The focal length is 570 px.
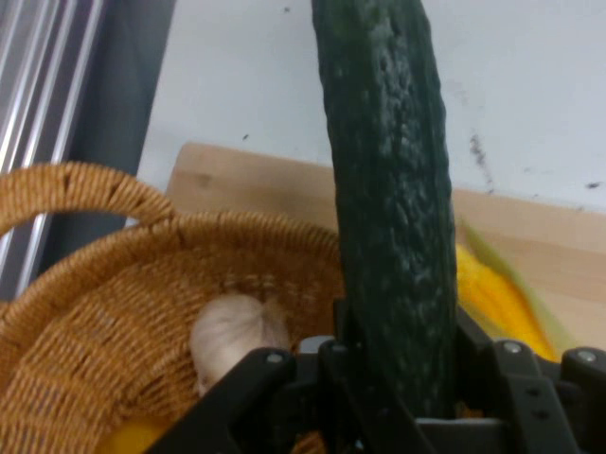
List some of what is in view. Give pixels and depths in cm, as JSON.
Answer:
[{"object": "garlic bulb", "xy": [237, 326], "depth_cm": 25.9}]

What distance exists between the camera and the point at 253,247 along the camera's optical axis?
0.259 metres

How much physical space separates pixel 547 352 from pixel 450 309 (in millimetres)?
99

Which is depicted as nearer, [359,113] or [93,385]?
[359,113]

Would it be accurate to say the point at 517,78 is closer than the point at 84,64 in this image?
Yes

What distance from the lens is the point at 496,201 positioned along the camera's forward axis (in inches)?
11.41

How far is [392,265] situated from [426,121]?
3.6 cm

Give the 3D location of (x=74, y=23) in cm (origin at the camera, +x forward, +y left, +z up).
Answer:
(39.8, 15.8, 14.0)

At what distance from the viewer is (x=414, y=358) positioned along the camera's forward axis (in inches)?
5.53

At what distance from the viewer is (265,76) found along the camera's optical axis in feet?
1.160

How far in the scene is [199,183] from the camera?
13.38 inches

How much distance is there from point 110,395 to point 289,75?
207mm

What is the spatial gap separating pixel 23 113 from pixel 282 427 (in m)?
0.328

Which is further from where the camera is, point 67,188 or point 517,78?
point 517,78

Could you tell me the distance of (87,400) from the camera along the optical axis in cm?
28.6

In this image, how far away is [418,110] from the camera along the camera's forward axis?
140 mm

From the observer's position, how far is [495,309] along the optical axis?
0.236 meters

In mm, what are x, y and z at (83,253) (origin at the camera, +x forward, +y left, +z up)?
(256, 98, -12)
